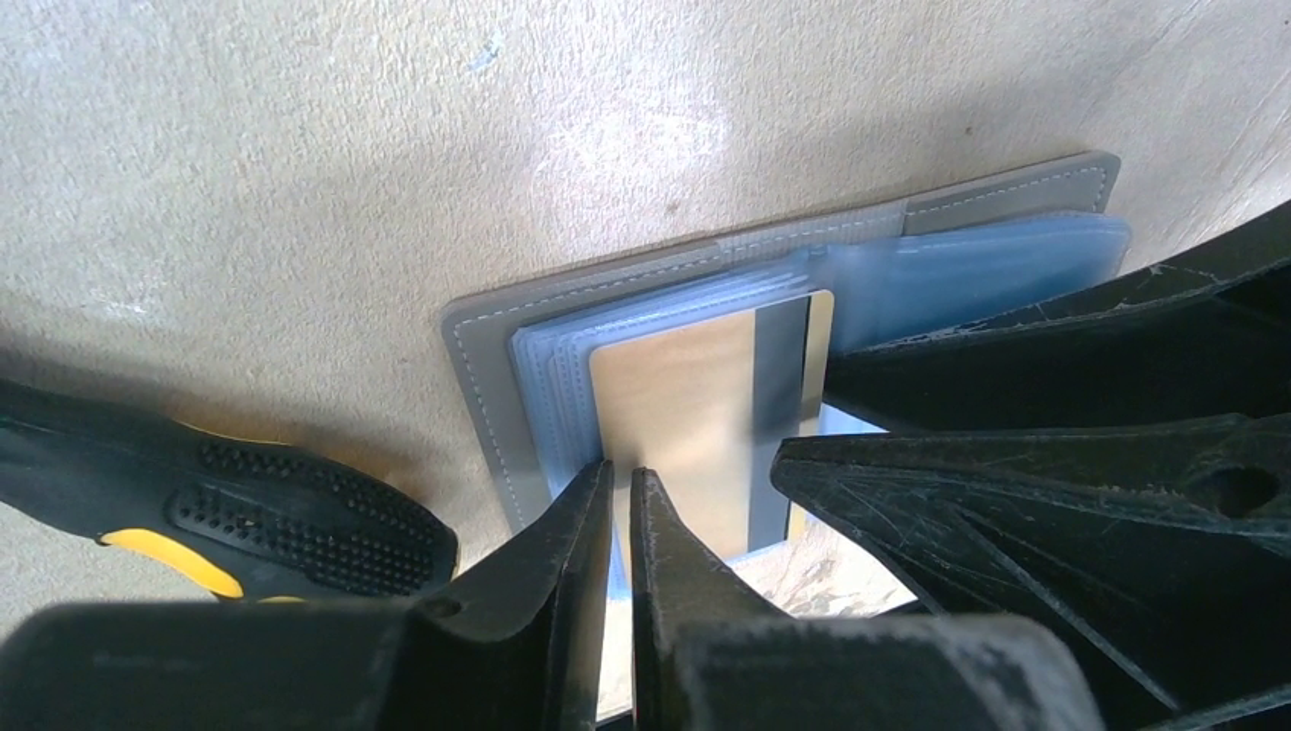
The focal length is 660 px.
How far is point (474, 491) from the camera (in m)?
0.157
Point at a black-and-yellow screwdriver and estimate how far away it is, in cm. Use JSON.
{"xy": [258, 517], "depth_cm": 11.3}
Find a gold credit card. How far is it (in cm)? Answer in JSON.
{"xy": [710, 387], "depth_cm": 14.5}
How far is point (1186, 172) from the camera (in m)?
0.171
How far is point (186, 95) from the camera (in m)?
0.093
